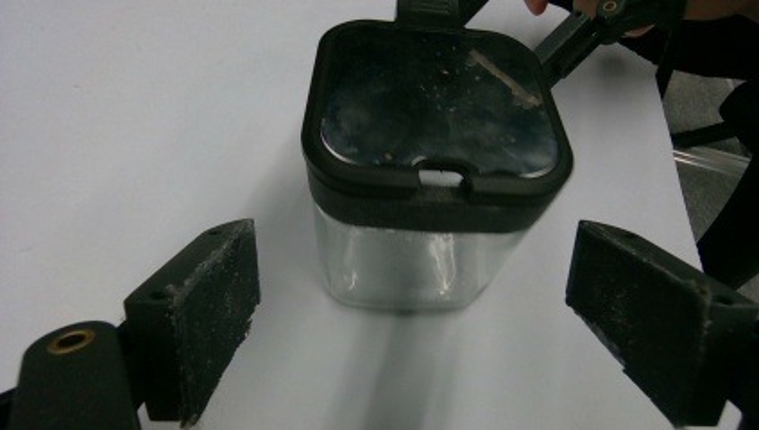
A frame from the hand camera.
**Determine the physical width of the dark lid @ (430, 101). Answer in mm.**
around 74 millimeters

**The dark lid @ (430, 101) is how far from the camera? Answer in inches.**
around 4.5 inches

